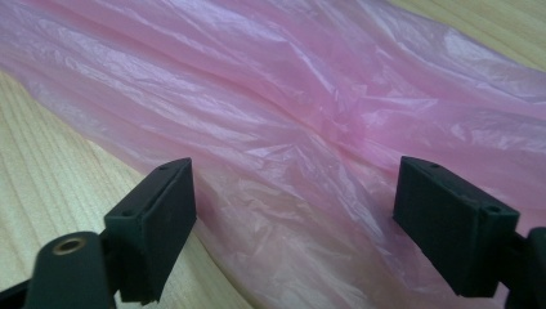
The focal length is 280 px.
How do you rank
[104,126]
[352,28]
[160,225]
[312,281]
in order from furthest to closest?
[352,28]
[104,126]
[312,281]
[160,225]

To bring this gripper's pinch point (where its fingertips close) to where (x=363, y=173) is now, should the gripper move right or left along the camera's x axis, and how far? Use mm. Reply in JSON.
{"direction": "right", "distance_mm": 22}

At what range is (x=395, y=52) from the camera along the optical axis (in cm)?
13.9

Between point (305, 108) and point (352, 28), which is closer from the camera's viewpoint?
point (305, 108)

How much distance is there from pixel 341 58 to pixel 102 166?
0.372 ft

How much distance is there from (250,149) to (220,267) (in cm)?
4.1

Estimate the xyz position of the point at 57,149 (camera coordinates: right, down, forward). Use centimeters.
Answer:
(-8.8, -0.2, 11.4)

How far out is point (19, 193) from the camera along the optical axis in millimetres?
106

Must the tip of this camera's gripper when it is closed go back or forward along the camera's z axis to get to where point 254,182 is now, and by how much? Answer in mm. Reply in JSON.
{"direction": "back", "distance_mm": 19}

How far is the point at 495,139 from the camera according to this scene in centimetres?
11.8

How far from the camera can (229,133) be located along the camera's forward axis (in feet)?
0.334

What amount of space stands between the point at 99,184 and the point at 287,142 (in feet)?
0.243

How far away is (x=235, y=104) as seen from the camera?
0.358ft

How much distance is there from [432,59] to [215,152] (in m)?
0.117

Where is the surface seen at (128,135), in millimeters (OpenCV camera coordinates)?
(-61, -8, 117)

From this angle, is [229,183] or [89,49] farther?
[89,49]

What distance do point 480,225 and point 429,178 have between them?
1.7 centimetres

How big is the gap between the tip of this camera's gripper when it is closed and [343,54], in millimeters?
62

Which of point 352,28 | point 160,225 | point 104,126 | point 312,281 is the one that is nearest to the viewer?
point 160,225

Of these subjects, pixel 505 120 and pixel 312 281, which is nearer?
pixel 312 281

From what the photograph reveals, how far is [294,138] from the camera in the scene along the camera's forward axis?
0.329 feet

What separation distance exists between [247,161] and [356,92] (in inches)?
2.18

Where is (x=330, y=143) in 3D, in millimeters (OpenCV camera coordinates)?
(21, -4, 101)

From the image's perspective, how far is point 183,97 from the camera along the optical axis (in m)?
0.110

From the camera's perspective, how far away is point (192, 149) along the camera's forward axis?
9.8cm

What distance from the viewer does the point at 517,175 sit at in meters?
0.111

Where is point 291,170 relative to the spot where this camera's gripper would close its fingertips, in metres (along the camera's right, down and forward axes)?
(-0.002, -0.001, -0.017)
